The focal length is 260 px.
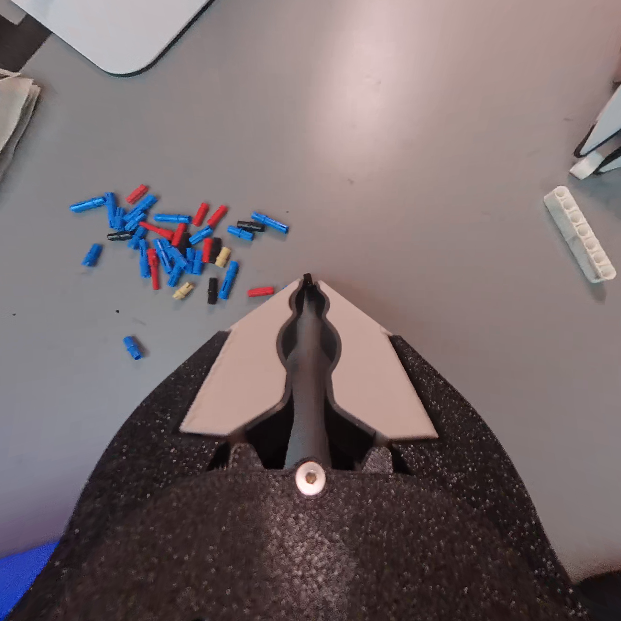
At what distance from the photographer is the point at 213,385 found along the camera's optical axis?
7.6cm

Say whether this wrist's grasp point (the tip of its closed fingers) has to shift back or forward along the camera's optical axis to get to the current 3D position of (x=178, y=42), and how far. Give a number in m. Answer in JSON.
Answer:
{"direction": "forward", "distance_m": 0.036}

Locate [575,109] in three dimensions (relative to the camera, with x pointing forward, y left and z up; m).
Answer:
(0.157, -0.159, 0.121)

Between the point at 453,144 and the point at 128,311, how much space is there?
0.747 ft

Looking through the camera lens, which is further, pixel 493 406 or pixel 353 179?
pixel 353 179

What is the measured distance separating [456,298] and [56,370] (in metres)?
0.246

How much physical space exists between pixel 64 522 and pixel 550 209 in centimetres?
33.0

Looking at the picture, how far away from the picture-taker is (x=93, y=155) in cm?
18.2

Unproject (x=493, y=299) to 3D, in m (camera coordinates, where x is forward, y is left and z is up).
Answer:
(0.147, -0.103, 0.006)

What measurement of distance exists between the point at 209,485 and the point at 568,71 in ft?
0.906

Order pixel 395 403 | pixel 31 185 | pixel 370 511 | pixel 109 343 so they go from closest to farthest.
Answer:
pixel 370 511, pixel 395 403, pixel 109 343, pixel 31 185

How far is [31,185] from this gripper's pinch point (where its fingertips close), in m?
0.212

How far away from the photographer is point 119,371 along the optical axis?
15.9 cm

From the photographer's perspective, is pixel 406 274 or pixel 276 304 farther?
pixel 406 274

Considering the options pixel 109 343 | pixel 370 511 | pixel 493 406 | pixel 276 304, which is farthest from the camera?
pixel 109 343

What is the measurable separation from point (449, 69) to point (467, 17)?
1.59 inches

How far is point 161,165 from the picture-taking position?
0.177 meters

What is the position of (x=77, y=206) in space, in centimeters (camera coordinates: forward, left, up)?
(17.1, 15.4, 6.8)

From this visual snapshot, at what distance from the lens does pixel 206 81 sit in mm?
183

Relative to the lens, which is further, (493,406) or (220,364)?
(493,406)

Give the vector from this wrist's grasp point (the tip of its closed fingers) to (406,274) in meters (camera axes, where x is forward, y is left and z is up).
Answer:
(0.000, -0.056, 0.007)

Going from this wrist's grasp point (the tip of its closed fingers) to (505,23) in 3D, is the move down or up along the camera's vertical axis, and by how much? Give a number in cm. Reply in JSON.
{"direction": "up", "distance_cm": 17.1}

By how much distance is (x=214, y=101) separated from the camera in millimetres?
180

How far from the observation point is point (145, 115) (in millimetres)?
183

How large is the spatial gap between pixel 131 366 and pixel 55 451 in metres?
0.065

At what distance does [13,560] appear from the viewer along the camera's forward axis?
13.3 centimetres

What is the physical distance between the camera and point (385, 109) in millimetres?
168
